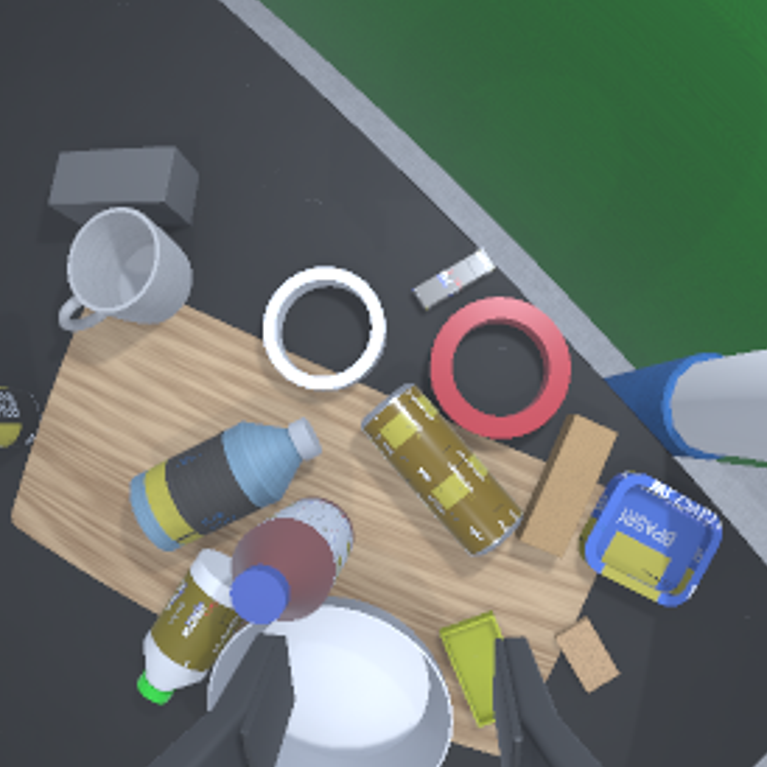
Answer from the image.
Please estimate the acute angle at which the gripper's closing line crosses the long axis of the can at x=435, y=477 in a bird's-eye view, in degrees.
50 degrees.
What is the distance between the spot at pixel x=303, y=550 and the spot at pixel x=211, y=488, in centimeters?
11.4cm.
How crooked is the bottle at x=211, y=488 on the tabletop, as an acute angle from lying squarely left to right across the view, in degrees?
26 degrees.
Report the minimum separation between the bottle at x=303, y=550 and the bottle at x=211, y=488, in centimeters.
0.7cm.
